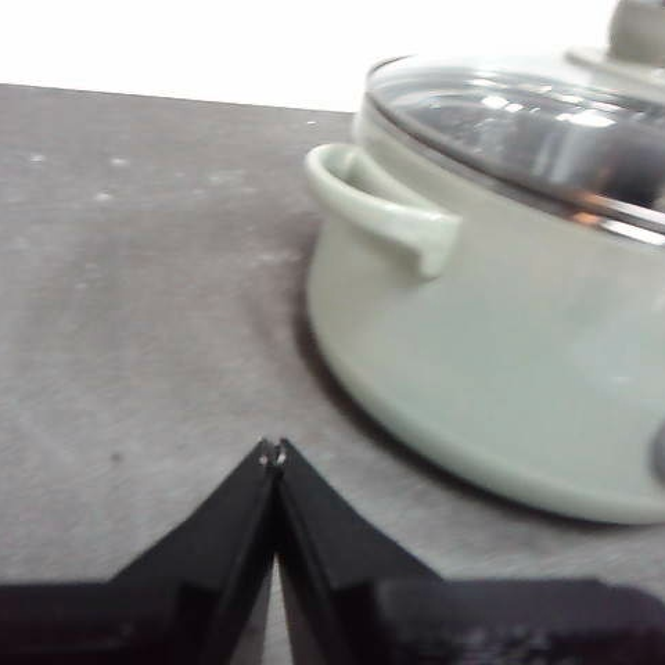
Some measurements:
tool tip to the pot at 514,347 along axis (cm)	9.5
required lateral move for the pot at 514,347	right
